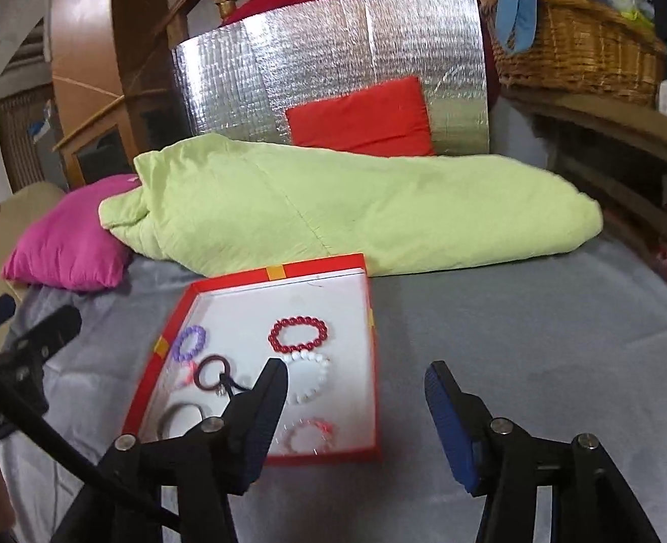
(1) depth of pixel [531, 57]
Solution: Somewhere near 42 centimeters.
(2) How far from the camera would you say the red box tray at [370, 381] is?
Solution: Its depth is about 27 centimeters.
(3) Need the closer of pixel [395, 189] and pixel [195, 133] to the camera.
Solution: It's pixel [395, 189].
